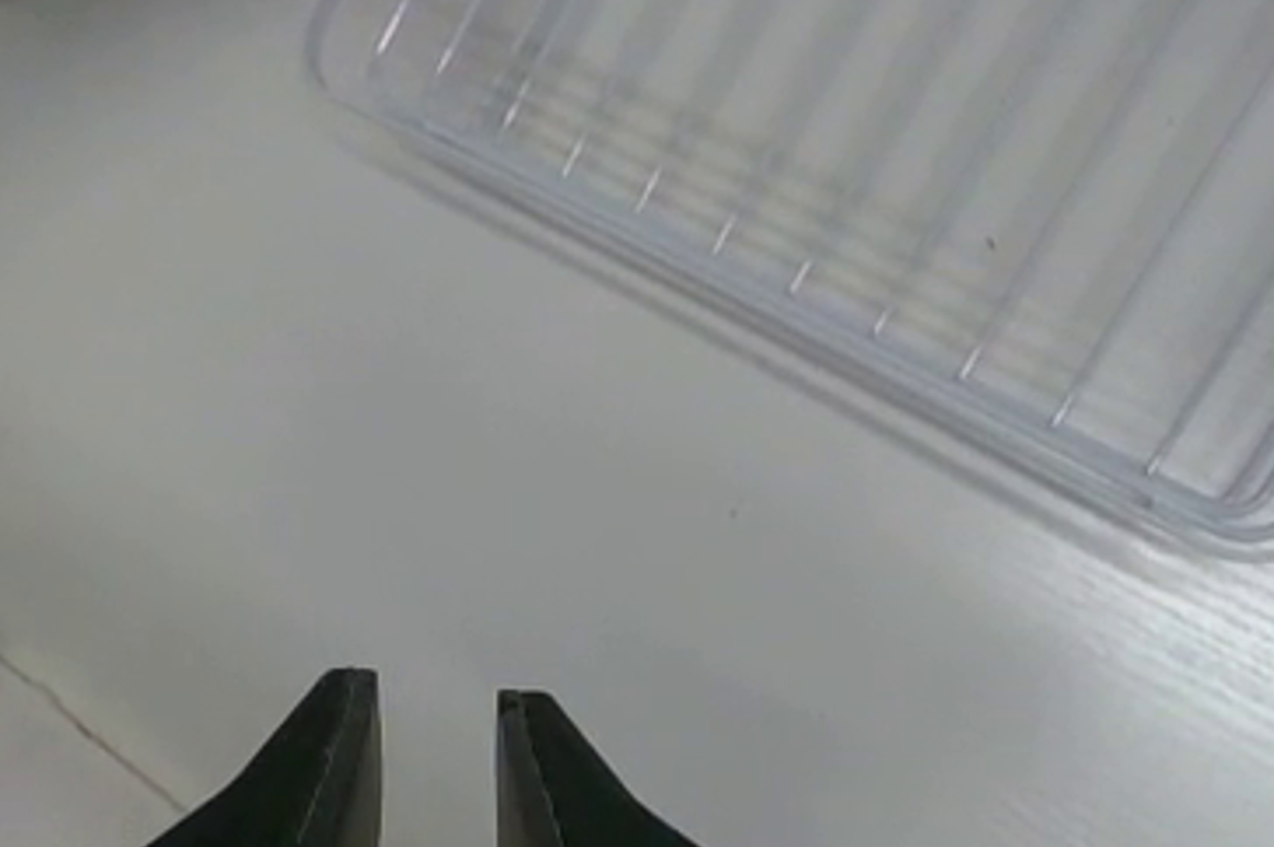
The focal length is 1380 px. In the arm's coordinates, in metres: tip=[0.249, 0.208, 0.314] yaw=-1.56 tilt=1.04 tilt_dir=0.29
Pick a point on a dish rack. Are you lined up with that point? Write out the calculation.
Dish rack: at (1044, 89)
Where the gripper would land, going straight down: (857, 688)
Offset right in the image ≈ 0.066 m
Offset up in the image ≈ 0.187 m
Image right, in the arm's axes = (cos(yaw), sin(yaw)) = (cos(-1.56), sin(-1.56)) = (0.011, -1.000)
Image up, in the arm's axes = (-sin(yaw), cos(yaw)) = (1.000, 0.011)
Move = offset right × image right + offset up × image up = 0.066 × (0.011, -1.000) + 0.187 × (1.000, 0.011) = (0.188, -0.064) m
Goal = tip + move = (0.249, 0.208) + (0.188, -0.064) = (0.437, 0.144) m
Distance to move = √(0.188² + (-0.064)²) = 0.199 m
Lined up (within 0.02 m)? 0.199 ≥ 0.02, so no
